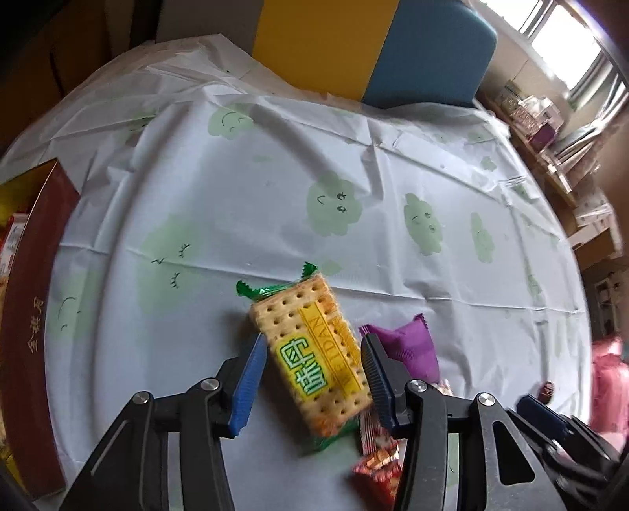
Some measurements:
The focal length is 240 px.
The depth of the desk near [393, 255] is 0.186 meters.
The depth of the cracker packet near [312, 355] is 0.126 meters.
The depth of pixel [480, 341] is 0.181 meters.
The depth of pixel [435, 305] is 0.181 meters.
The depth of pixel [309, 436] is 0.123 meters.
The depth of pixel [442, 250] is 0.205 meters.
